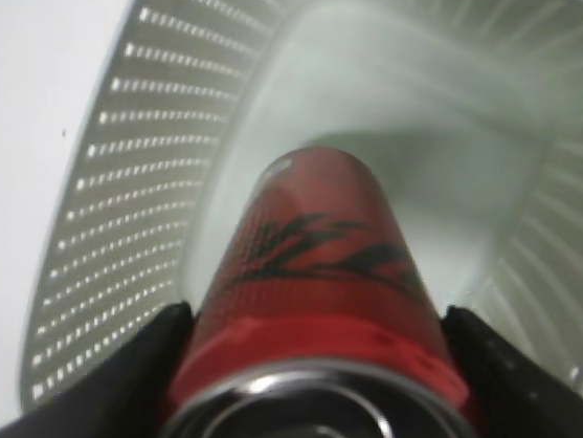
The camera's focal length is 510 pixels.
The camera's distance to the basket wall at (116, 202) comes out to 18.3 cm.
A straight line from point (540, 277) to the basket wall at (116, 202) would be 15.1 cm long.
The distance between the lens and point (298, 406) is 7.7 cm.
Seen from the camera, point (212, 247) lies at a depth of 24.8 cm.
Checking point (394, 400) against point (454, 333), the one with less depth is point (394, 400).
